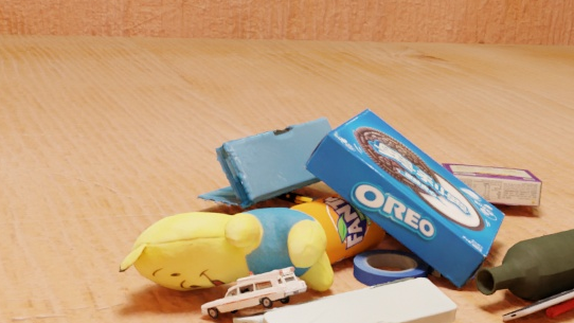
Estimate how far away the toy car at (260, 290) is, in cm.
98.6
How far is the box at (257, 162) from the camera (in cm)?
138.9
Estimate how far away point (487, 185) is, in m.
1.468
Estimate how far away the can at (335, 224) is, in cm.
118.3
